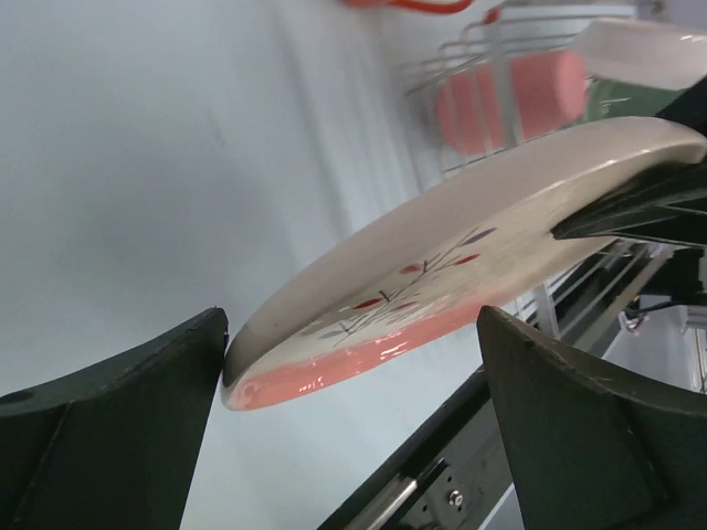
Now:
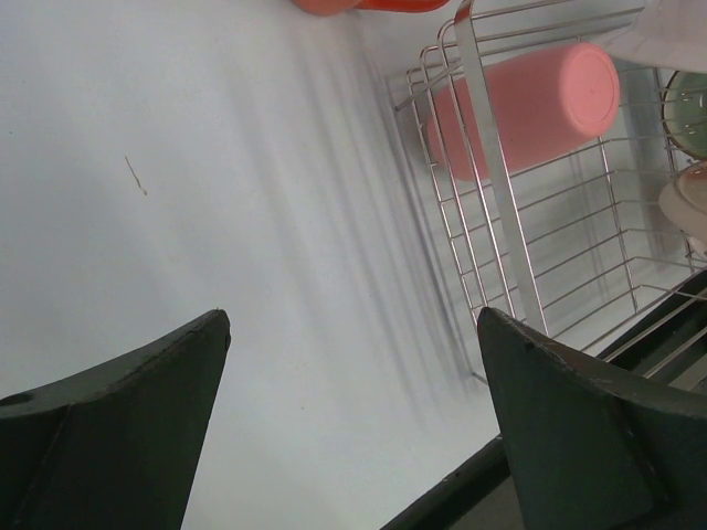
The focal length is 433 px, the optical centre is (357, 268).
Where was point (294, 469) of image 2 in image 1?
[337, 396]
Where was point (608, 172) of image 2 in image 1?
hidden
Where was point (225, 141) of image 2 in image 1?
[285, 105]
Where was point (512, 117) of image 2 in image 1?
[516, 102]
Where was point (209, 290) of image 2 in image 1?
[273, 235]
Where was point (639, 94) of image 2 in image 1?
hidden
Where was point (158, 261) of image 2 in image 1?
[234, 206]
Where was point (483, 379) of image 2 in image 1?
[468, 322]
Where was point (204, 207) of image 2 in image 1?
[270, 161]
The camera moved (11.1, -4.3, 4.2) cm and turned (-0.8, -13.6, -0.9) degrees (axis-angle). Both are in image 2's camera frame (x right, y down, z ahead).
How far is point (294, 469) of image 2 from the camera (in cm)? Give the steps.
Same point in image 1: (337, 396)
Lens distortion: small
Corrected for the turn = (337, 396) rotated by (0.8, 13.6, 0.9) degrees = (439, 392)
Shift in x = 439 − 294 = 145 px
Pixels from centre = 439 − 357 = 82 px
Depth = (focal length × move right − pixels from centre × move ahead) ÷ shift = (433 × 11.1 − 82 × 4.2) ÷ 145 = (4806.3 − 344.4) ÷ 145 = 4461.9 ÷ 145 = 30.8 cm
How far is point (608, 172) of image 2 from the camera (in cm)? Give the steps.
Same point in image 1: hidden, so can't triangulate
Depth by eye ≈ 43.5 cm
